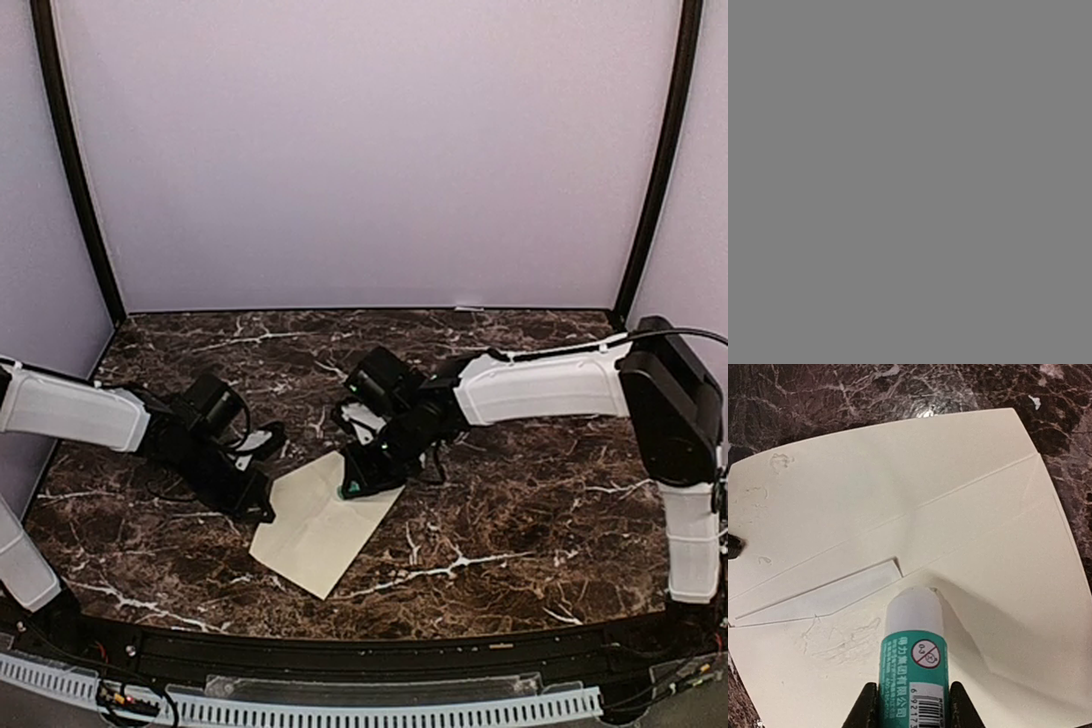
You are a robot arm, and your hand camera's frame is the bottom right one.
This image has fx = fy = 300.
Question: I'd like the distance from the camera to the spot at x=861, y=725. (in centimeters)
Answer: 6.6 cm

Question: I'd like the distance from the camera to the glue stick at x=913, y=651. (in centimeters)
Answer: 8.8 cm

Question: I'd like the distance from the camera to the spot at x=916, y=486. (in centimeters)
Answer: 11.4 cm

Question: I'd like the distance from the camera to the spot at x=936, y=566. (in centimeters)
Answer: 11.5 cm

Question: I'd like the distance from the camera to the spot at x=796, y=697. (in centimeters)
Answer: 15.9 cm

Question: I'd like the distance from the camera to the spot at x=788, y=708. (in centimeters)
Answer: 16.5 cm

